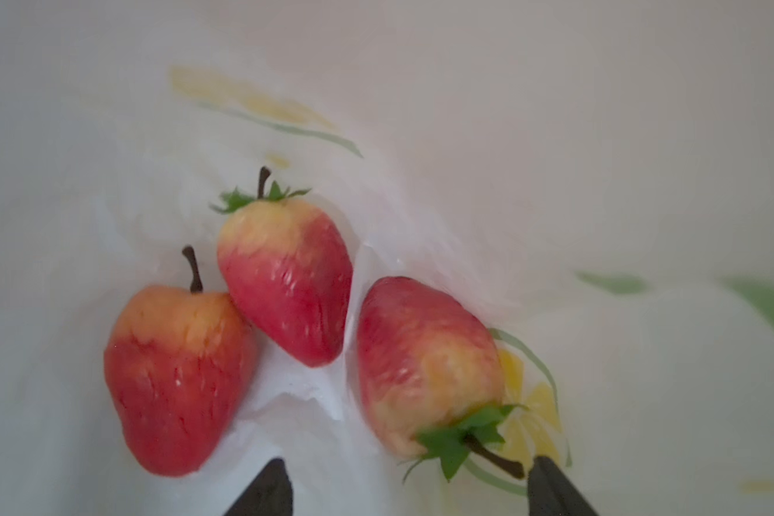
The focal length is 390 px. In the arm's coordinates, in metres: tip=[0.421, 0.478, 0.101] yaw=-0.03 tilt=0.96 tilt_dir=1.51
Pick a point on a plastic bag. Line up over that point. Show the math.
Plastic bag: pixel (625, 97)
Going straight down, the gripper lands at: (396, 479)
Error right in the picture ~ 0.153 m
Error up in the picture ~ 0.213 m
Picture right, in the arm's axes = (cos(yaw), sin(yaw)) = (cos(-0.03), sin(-0.03)) = (1.000, -0.030)
Picture up, in the arm's axes = (-sin(yaw), cos(yaw)) = (0.030, 1.000)
Move = error right * picture right + error up * picture up = 0.153 * (1.000, -0.030) + 0.213 * (0.030, 1.000) = (0.159, 0.208) m
Goal = tip + move = (0.421, 0.478) + (0.159, 0.208) = (0.580, 0.686) m
Distance to move = sqrt(0.159**2 + 0.208**2) = 0.262 m
Lined up before the move (within 0.02 m)? 0.262 >= 0.02, so no
